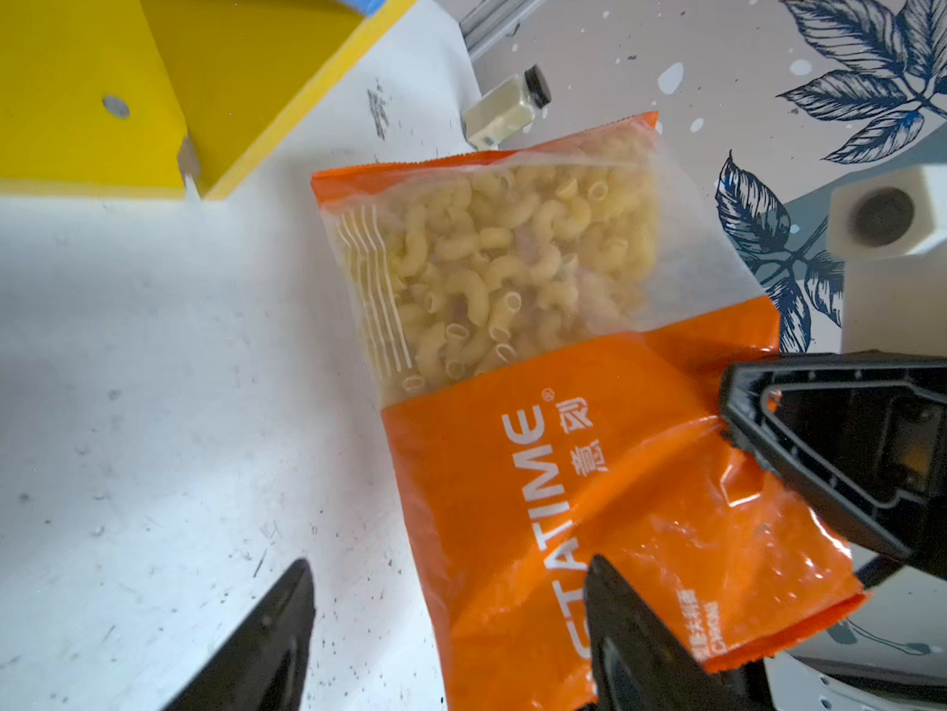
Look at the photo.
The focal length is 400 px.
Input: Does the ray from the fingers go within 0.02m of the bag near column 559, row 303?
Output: No.
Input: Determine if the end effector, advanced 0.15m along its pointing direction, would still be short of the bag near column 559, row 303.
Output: No.
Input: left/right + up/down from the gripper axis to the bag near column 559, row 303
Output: Right 0.049m, up 0.023m.
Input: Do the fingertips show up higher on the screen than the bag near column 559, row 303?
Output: No.
